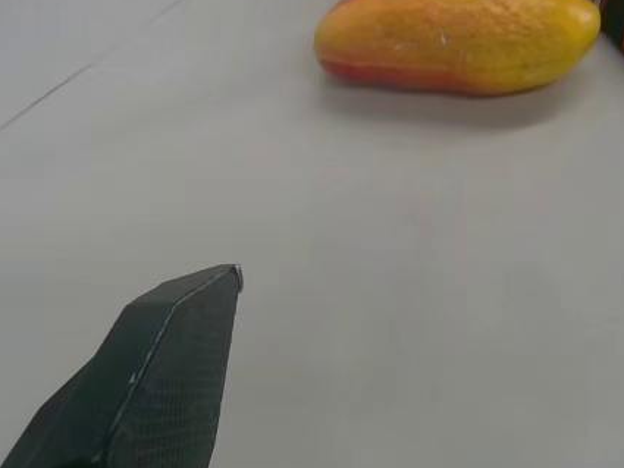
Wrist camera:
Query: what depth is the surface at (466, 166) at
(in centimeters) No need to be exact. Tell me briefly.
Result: It's roughly 22cm from the lens.
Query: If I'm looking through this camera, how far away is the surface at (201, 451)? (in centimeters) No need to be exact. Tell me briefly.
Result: 8cm from the camera.
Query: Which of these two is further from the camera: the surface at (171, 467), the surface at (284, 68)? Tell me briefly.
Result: The surface at (284, 68) lies farther out.
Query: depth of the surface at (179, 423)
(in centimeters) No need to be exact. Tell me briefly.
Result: 7cm or so.
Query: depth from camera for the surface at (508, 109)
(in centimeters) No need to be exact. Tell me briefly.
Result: Looks like 23cm.
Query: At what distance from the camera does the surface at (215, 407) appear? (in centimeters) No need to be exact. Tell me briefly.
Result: Maybe 9cm.
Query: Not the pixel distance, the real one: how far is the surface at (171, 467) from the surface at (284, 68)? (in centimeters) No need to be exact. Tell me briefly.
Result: About 23cm.
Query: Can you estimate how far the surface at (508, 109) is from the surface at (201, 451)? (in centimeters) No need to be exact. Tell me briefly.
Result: Looks like 20cm.
